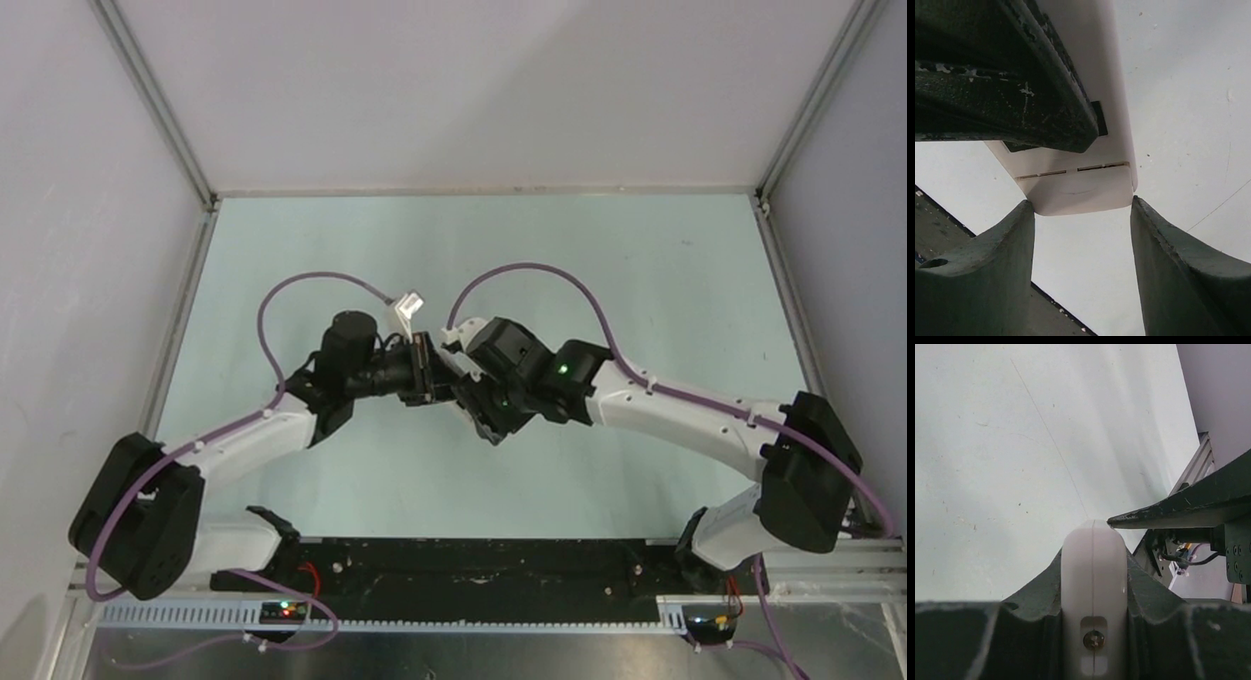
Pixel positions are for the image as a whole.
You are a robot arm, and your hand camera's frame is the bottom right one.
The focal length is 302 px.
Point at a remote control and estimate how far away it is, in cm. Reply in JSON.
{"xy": [1093, 543], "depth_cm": 7.8}
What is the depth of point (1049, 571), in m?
0.11
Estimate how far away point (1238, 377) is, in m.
0.62
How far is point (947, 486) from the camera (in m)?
0.23
